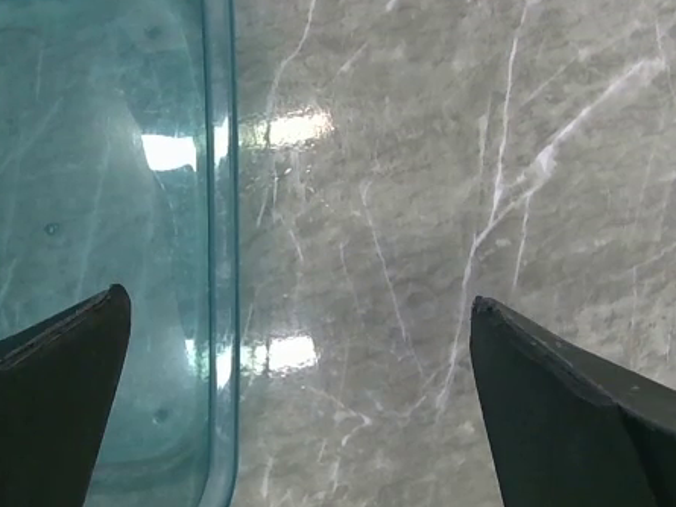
Between the tray near (225, 141) and the spot at (321, 56), how far is it? In millimetres, please. -> The distance is about 77 millimeters.
Depth estimate for the tray near (225, 141), please. In millimetres, please. -> 356 millimeters from the camera.
the camera and the spot at (184, 399) less than 600 millimeters apart? Answer yes or no. -> Yes.
Give me the direct distance from the spot at (622, 201) to the spot at (254, 471). In millimetres, please. -> Looks like 284 millimeters.
